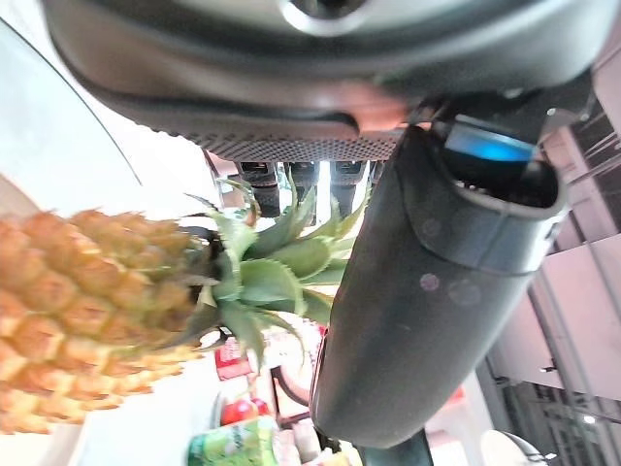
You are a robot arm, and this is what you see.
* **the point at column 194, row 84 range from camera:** 2.1 in
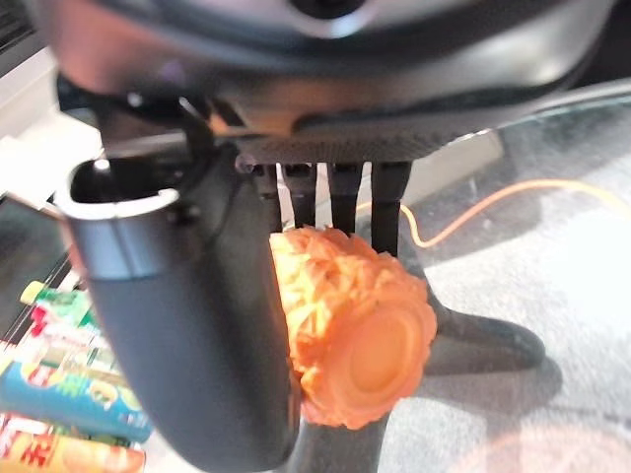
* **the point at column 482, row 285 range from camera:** 7.1 in
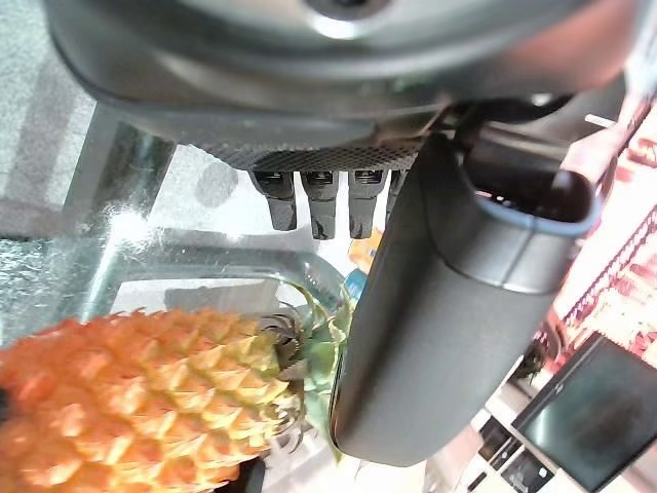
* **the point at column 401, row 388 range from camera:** 2.8 in
